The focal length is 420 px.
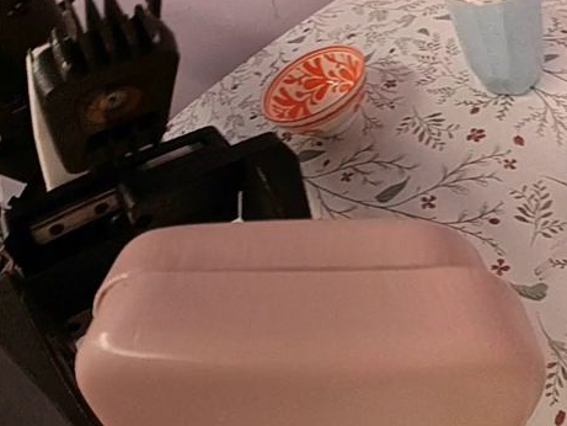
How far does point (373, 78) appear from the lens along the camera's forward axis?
0.45 meters

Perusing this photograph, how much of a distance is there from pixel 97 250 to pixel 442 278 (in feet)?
0.45

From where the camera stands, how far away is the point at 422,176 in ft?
1.12

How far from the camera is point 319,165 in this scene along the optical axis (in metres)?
0.41

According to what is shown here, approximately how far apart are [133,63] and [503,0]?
0.28 metres

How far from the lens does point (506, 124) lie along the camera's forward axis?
1.065 feet

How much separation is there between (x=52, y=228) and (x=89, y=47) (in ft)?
0.29

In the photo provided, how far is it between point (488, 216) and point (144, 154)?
0.809 ft

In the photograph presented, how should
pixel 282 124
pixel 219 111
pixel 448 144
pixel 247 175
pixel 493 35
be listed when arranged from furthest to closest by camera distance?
pixel 219 111, pixel 282 124, pixel 448 144, pixel 493 35, pixel 247 175

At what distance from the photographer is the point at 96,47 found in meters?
0.08

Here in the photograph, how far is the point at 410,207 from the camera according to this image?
33.0 cm

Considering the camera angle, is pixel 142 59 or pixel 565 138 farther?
pixel 565 138

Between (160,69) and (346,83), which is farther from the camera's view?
(346,83)

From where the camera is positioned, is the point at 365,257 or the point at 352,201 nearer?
the point at 365,257

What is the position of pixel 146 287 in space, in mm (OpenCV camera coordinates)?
(-20, 11, 58)

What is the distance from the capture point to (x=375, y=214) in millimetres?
343

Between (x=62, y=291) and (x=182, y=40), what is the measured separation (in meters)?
0.59

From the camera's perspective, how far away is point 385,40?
481mm

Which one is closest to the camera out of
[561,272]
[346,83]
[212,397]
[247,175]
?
[212,397]

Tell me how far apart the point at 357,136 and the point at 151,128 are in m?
0.31

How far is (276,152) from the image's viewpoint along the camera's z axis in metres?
0.17

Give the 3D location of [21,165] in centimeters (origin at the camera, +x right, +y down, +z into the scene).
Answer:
(-15.6, -3.0, 21.7)

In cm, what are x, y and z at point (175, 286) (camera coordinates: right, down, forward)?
(-1.5, 1.0, 5.8)
